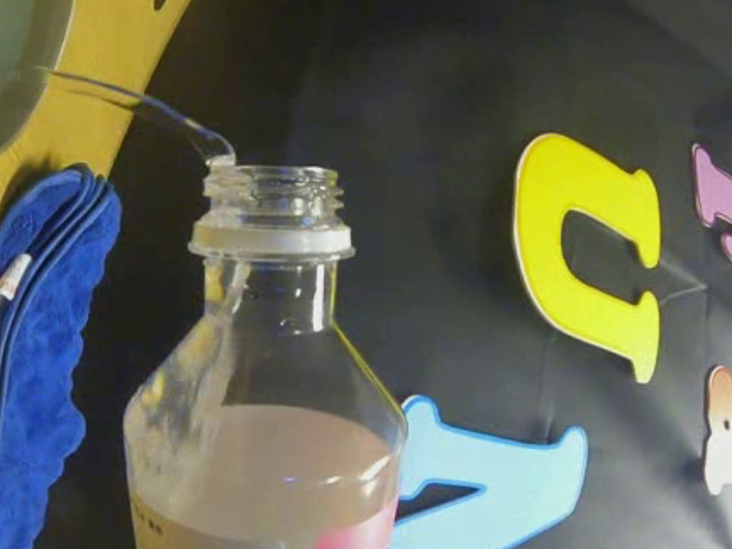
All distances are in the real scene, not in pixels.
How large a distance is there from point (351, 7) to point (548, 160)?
0.374m

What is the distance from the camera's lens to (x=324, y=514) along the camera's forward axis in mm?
85

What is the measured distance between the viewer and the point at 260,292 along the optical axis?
0.319ft

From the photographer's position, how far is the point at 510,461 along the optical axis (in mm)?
618

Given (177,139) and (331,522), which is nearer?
(331,522)

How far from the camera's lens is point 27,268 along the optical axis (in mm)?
275

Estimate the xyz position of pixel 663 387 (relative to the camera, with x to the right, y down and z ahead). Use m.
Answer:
(0.493, 0.182, 0.773)

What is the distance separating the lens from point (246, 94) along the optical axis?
1.975ft

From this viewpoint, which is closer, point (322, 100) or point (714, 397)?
point (322, 100)

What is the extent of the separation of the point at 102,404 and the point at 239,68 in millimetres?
468

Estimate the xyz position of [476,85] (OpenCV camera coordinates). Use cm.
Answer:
(17.3, -31.5, 75.0)

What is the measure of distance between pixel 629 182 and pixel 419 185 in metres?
0.420

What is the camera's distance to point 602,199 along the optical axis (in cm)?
78.7

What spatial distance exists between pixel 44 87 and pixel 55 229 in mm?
219

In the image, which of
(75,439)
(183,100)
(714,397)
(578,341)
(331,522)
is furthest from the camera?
(714,397)

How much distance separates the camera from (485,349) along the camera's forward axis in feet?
2.099

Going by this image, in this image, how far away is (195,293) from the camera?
531 mm
